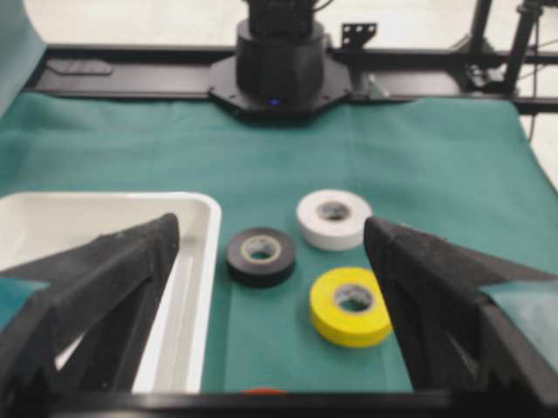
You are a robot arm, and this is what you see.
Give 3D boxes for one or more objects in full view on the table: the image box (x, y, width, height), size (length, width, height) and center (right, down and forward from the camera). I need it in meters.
- black tape roll: [227, 227, 69, 60]; [0.064, 0.063, 0.018]; [-0.017, 0.048, 0.533] m

